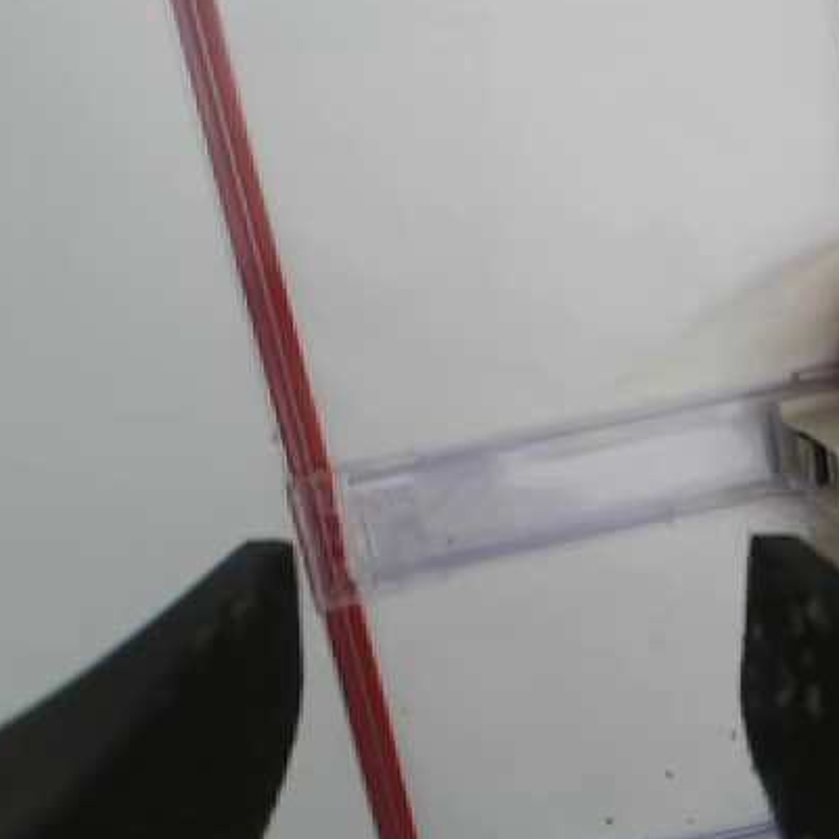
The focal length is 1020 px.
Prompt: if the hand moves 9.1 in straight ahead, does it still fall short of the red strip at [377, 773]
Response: No.

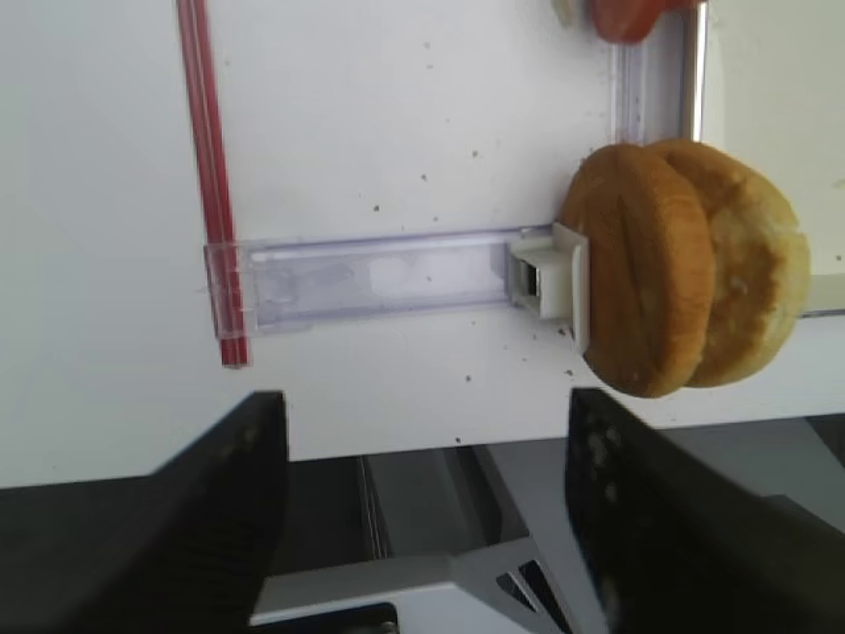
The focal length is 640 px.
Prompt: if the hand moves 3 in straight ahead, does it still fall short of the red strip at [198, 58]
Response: Yes.

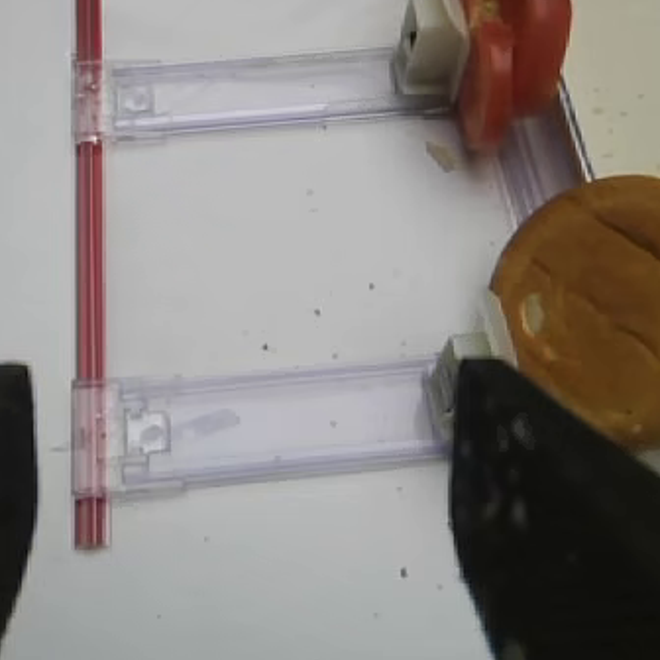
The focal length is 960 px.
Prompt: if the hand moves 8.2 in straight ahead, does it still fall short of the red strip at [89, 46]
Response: Yes.

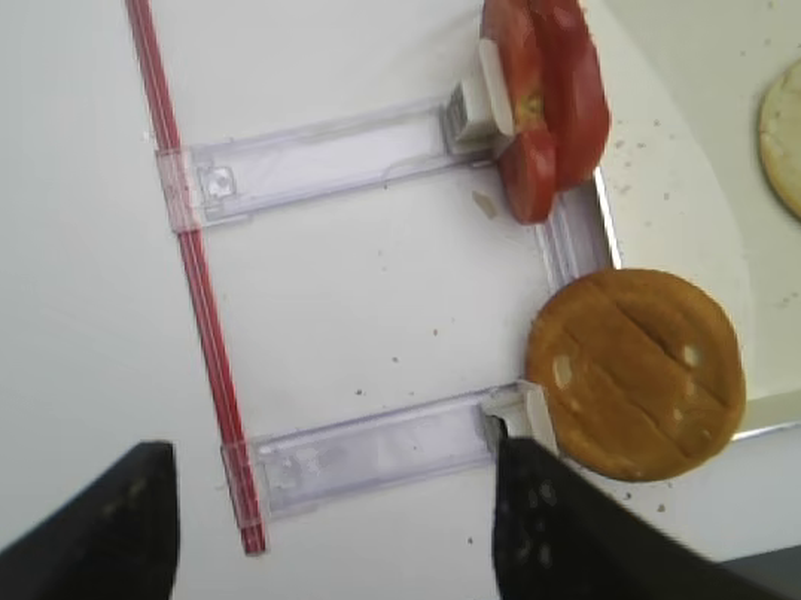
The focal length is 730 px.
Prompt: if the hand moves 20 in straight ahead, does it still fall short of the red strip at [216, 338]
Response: No.

